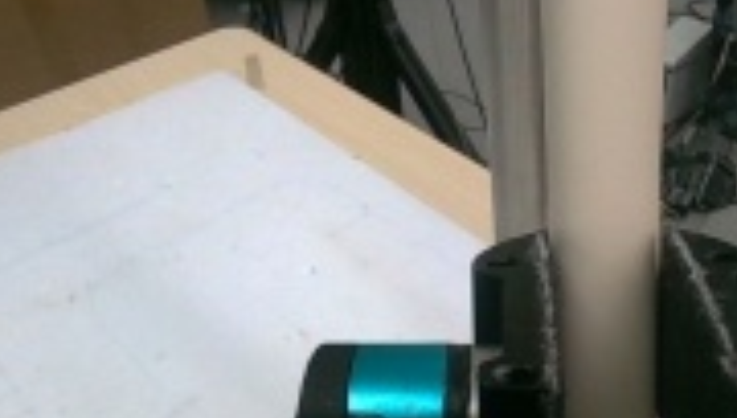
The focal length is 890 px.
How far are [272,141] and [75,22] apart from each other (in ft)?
4.869

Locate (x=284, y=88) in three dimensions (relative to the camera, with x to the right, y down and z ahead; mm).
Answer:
(-66, -100, 780)

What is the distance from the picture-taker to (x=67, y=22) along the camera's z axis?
2.022m

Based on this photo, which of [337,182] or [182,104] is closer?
[337,182]

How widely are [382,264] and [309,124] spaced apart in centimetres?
17.7

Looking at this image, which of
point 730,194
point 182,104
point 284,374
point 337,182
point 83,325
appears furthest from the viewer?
point 730,194

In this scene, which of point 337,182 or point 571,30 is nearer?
point 571,30

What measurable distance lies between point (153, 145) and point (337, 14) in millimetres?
928

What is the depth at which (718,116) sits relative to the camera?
5.714 ft

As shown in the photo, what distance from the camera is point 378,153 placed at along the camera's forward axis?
0.667 m

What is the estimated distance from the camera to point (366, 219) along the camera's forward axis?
59.7 centimetres

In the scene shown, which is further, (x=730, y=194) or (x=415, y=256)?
(x=730, y=194)

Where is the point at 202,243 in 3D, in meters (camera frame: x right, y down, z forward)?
(-0.103, 0.023, 0.596)

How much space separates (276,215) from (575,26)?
52.6 cm

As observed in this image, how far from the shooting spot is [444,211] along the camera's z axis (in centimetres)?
59.8

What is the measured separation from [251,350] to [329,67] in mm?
1182

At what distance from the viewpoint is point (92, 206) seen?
645 mm

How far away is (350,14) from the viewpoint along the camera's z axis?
1.566m

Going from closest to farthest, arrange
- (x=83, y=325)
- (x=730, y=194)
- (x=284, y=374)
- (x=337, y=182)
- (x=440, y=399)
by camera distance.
(x=440, y=399)
(x=284, y=374)
(x=83, y=325)
(x=337, y=182)
(x=730, y=194)

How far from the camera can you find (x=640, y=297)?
0.102 metres

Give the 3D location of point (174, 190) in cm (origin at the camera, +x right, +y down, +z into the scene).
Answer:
(-13.1, -1.1, 64.9)

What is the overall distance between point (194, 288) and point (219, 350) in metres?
0.060

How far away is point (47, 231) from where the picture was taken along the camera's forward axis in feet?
2.059
